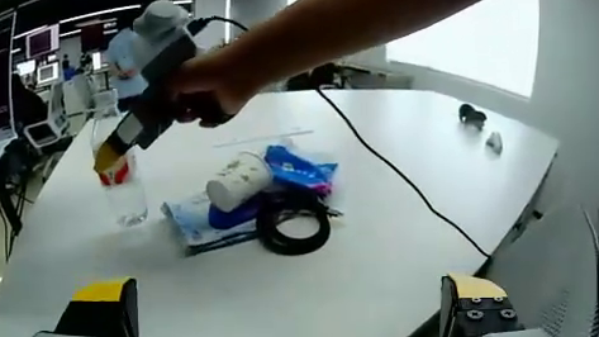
Q: To have a horizontal scan of the image reach the bottle at x=123, y=188 only after the paper cup, should it begin at the left or right edge?
A: right
Q: For a person facing the camera, which one is on their right, the bottle at x=123, y=188 or the paper cup?
A: the bottle
